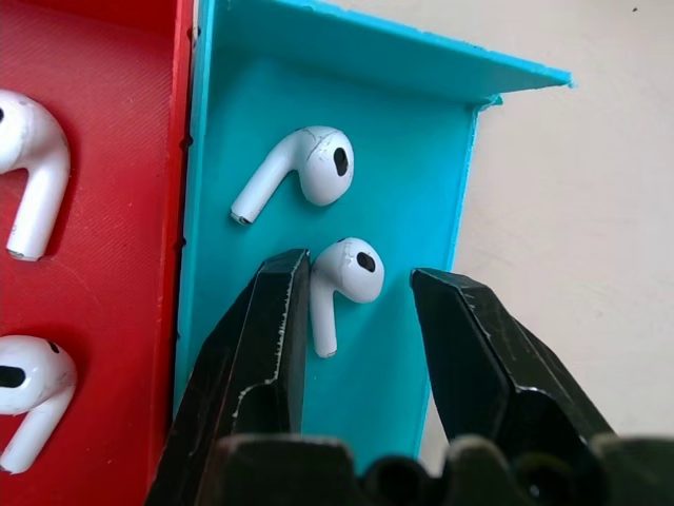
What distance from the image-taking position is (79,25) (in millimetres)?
87

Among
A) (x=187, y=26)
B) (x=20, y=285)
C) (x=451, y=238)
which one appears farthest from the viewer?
(x=451, y=238)

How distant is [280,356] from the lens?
6.2cm

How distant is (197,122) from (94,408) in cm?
7.4

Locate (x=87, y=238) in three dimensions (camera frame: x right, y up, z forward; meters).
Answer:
(-0.055, 0.003, 0.094)

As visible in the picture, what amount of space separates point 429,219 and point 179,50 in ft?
0.243

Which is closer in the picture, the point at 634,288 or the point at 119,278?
the point at 119,278

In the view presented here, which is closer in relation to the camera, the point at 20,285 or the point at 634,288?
the point at 20,285

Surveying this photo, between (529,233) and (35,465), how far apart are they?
0.144 m

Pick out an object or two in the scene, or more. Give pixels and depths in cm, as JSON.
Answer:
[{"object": "blue tray", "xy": [421, 127], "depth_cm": 11.0}, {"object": "earbud", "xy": [342, 276], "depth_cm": 9.7}]

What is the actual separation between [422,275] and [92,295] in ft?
0.256

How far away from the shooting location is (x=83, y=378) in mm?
97

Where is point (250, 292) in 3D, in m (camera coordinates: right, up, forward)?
(-0.016, -0.008, 0.083)

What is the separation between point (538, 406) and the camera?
62 mm

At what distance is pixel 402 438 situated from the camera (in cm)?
11.6

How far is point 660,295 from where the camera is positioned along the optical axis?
14.9 cm

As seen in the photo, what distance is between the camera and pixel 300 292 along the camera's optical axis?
89 mm

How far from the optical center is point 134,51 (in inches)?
3.54
